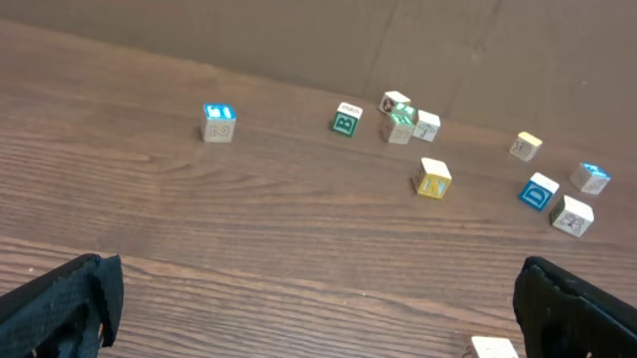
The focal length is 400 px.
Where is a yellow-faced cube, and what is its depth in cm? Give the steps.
Location: (433, 177)
Edges: (428, 196), (437, 160)
Apparent size = √((437 − 428)² + (196 − 160)²) = 37 px
True size ≈ 4.1 cm
Depth = focal length × true size / apparent size = 400 × 4.1 / 37 = 44.3 cm
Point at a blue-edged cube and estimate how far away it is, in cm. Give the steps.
Location: (540, 190)
Edges: (530, 204), (547, 178)
Apparent size = √((547 − 530)² + (204 − 178)²) = 31 px
True size ≈ 3.7 cm
Depth = focal length × true size / apparent size = 400 × 3.7 / 31 = 47.7 cm
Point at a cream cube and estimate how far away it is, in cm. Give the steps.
Location: (569, 215)
Edges: (565, 232), (579, 202)
Apparent size = √((579 − 565)² + (232 − 202)²) = 33 px
True size ≈ 3.8 cm
Depth = focal length × true size / apparent size = 400 × 3.8 / 33 = 46.1 cm
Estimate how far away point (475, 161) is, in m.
0.552
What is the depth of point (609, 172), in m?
0.639
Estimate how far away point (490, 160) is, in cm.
56.3
